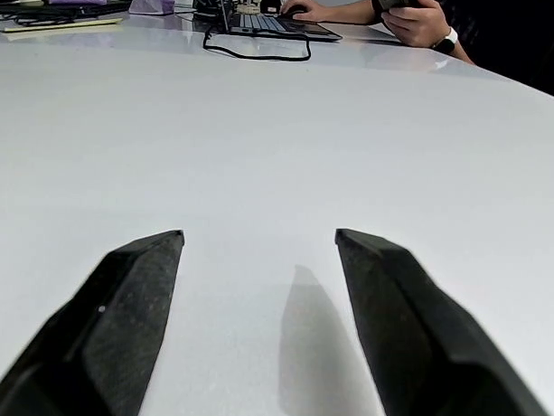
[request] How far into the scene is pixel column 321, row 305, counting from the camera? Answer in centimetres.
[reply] 11.0cm
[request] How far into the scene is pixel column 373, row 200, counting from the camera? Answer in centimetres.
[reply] 16.9cm
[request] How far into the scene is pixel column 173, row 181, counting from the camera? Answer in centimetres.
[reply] 16.5cm
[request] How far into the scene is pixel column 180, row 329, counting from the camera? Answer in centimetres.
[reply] 9.7cm
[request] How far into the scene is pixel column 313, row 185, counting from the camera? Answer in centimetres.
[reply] 17.5cm
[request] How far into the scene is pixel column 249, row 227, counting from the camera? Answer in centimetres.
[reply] 14.0cm
